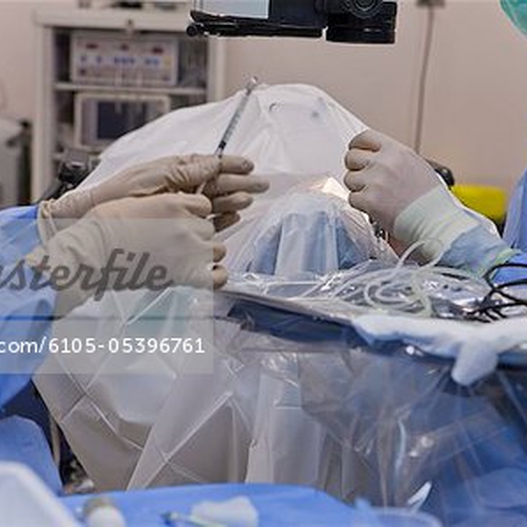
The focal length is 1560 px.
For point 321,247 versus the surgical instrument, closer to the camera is point 321,247.
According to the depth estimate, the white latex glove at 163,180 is 1.33 m from the camera.
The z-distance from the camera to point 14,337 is 1.16 m.
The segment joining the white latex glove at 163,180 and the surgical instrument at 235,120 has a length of 0.40 m.
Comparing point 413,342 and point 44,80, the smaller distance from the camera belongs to point 413,342.
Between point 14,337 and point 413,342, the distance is 0.30 m.
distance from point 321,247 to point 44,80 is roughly 1.10 m
